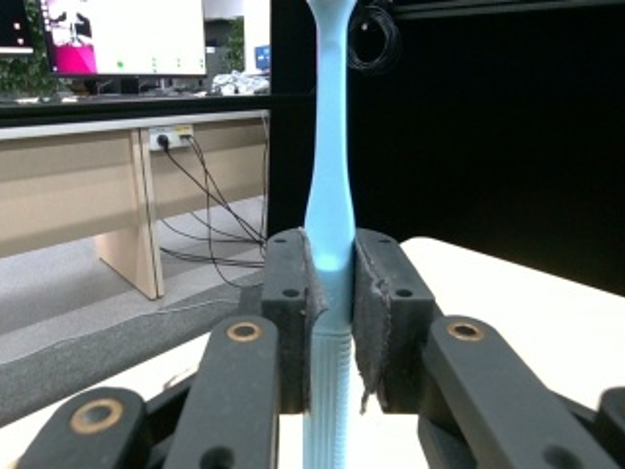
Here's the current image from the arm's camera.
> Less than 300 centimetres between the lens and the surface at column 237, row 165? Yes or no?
Yes.
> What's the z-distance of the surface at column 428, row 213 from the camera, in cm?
Its depth is about 122.3 centimetres.
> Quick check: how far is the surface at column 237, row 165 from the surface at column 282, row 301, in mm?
Best guess: 1614 millimetres.
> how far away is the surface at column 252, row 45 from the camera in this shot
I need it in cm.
217.8 centimetres from the camera.
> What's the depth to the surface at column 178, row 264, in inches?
Roughly 74.2 inches from the viewpoint.
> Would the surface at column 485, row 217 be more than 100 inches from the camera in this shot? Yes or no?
No.
